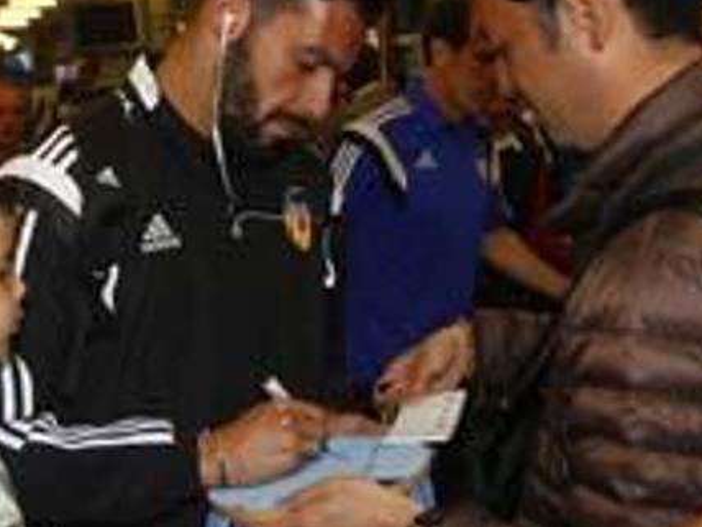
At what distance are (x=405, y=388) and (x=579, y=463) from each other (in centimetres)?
124

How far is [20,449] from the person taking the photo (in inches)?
98.4

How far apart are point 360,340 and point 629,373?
112 inches

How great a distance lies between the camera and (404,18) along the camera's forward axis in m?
20.4

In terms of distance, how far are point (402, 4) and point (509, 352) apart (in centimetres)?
1771

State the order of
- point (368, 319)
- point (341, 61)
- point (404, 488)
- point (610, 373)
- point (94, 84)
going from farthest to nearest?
1. point (94, 84)
2. point (368, 319)
3. point (341, 61)
4. point (404, 488)
5. point (610, 373)

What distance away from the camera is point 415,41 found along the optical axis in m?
14.5

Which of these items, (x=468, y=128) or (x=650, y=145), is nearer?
(x=650, y=145)

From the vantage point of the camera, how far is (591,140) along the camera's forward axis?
2152mm

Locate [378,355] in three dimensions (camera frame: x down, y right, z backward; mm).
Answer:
(255, 75, -4528)

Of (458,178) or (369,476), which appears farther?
(458,178)

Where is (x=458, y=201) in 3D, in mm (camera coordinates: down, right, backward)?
(-181, 312, -4762)

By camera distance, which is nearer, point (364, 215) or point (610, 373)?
point (610, 373)

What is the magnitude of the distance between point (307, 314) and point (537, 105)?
78 centimetres

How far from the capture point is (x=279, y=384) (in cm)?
277

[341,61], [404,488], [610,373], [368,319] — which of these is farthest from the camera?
[368,319]

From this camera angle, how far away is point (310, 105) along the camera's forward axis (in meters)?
2.87

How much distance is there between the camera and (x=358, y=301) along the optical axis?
4559 millimetres

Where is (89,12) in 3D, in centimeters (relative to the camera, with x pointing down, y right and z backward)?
(-243, -253, -1583)

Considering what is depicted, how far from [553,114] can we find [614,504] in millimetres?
623

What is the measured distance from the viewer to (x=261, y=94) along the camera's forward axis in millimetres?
2804

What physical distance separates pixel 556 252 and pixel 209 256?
354 centimetres

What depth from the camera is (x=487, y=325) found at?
9.23 feet
